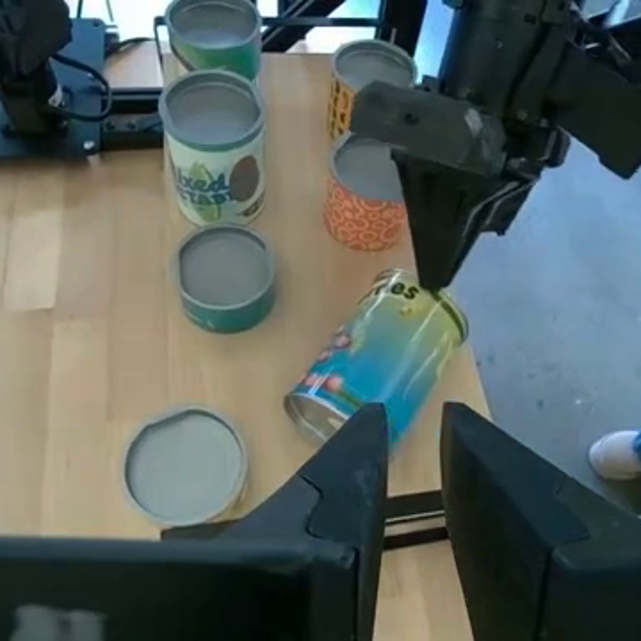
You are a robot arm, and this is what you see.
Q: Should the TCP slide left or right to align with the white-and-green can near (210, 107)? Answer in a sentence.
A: With the gripper as reference, the white-and-green can near (210, 107) sits to the left.
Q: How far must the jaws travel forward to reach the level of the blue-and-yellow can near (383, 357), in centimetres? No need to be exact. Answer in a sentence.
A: The remaining forward travel before the fingers are even with the blue-and-yellow can near (383, 357) is 19 centimetres.
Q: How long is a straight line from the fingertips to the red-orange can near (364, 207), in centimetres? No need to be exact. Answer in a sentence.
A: The red-orange can near (364, 207) lies roughly 29 centimetres from the fingertips.
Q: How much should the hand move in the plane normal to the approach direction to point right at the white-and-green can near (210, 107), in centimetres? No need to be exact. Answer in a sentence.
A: The in-plane displacement from the gripper axis to the white-and-green can near (210, 107) amounts to 10 centimetres left and 6 centimetres up.
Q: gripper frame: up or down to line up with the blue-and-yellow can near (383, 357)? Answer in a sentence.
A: In the gripper's frame, pointing straight at the blue-and-yellow can near (383, 357) requires the gripper to move down.
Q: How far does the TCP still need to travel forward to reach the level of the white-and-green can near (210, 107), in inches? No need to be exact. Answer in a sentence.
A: Projected onto the approach axis, the distance from the fingertips to the white-and-green can near (210, 107) comes to 11 inches.
